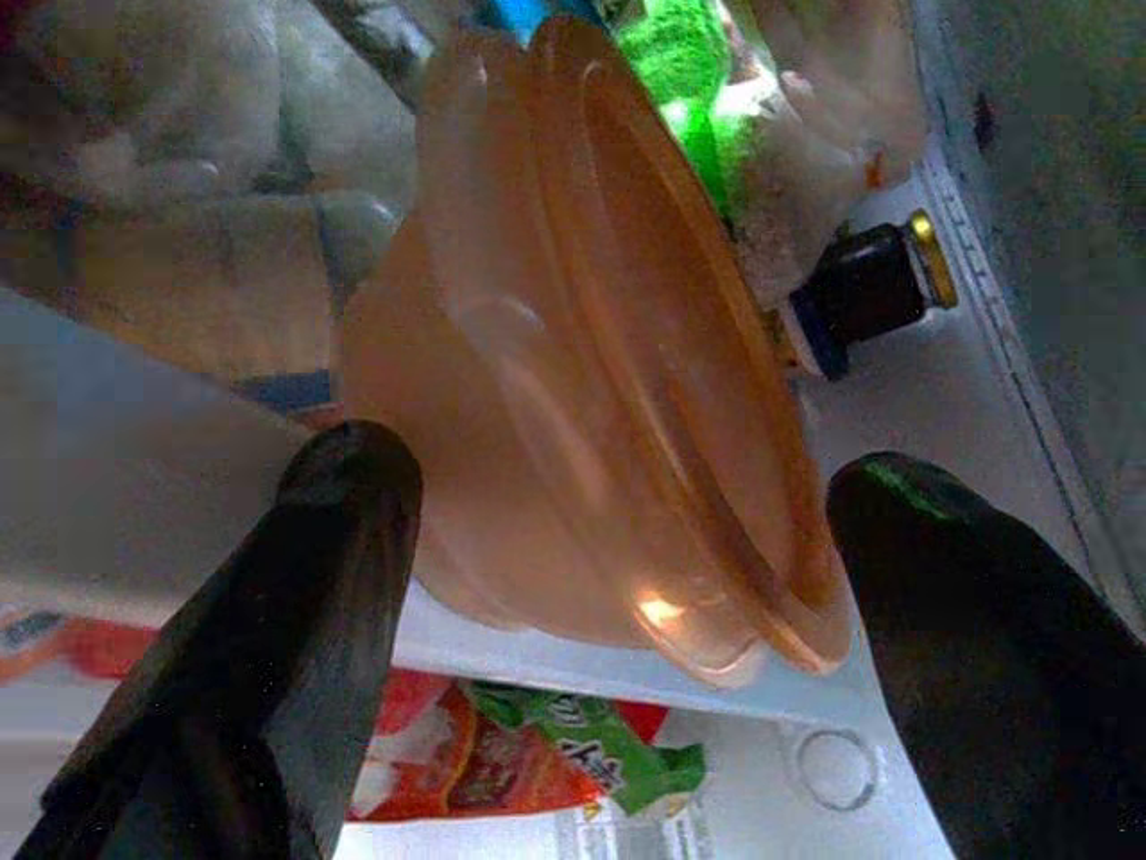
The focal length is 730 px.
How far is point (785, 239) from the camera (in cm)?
38.2
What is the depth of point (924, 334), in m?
0.49
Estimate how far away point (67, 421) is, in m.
0.08
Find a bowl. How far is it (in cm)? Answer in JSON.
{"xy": [591, 378], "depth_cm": 8.0}
